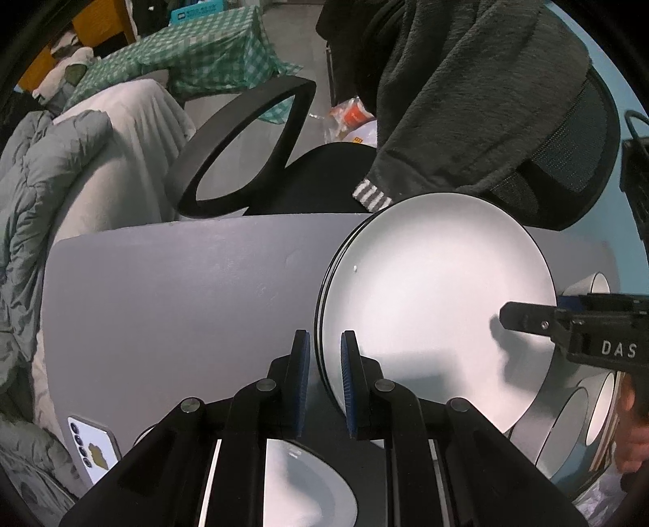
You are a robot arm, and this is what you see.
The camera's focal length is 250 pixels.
the surface at (446, 385) depth (from camera): 13.7 cm
viewer distance to the surface at (363, 263): 13.8 cm
the surface at (420, 273) distance from the surface at (363, 263): 4.3 cm
the surface at (402, 280) range from camera: 14.9 cm
the surface at (130, 397) depth (from camera): 13.1 cm
real distance the surface at (130, 397) to the surface at (533, 270): 32.9 cm
Euclidean distance the surface at (402, 280) to the surface at (280, 315): 8.0 cm
the surface at (420, 273) range from camera: 15.1 cm
